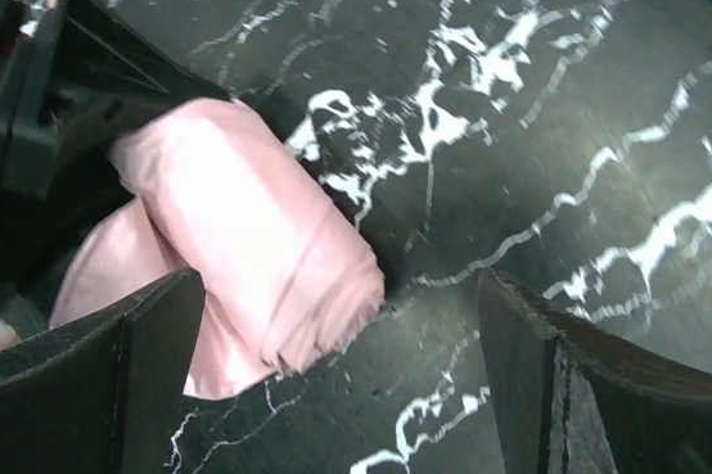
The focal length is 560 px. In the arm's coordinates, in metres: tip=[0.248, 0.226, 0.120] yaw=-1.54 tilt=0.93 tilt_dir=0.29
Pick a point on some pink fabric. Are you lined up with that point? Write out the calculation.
Pink fabric: at (230, 215)
Going straight down, the gripper lands at: (422, 254)
Offset right in the image ≈ -0.059 m
Offset up in the image ≈ 0.018 m
Image right, in the arm's axes = (cos(yaw), sin(yaw)) = (cos(-1.54), sin(-1.54)) = (0.031, -1.000)
Image up, in the arm's axes = (-sin(yaw), cos(yaw)) = (1.000, 0.031)
Move = offset right × image right + offset up × image up = -0.059 × (0.031, -1.000) + 0.018 × (1.000, 0.031) = (0.016, 0.060) m
Target = tip + move = (0.248, 0.226) + (0.016, 0.060) = (0.264, 0.286) m
Distance to move = √(0.016² + 0.060²) = 0.062 m
Lined up (within 0.02 m)? 0.062 ≥ 0.02, so no
